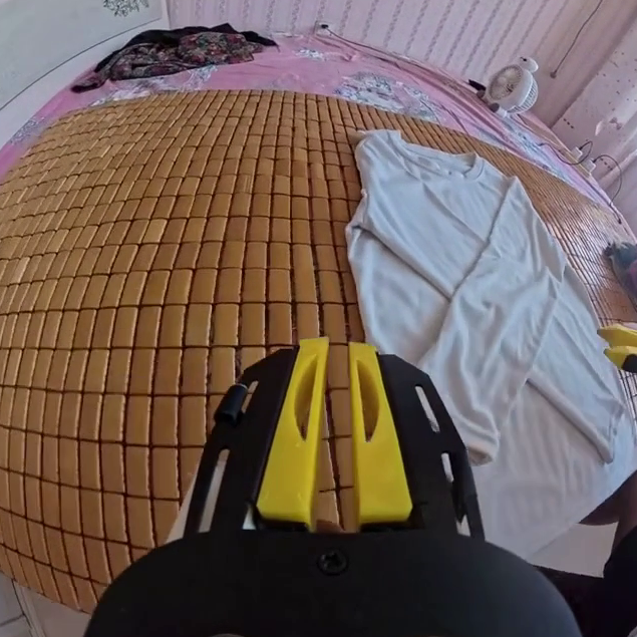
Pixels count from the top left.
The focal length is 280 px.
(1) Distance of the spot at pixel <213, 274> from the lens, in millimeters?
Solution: 292 mm
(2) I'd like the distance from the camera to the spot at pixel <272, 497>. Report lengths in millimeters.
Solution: 61 mm
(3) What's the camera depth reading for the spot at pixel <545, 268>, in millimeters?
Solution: 414 mm
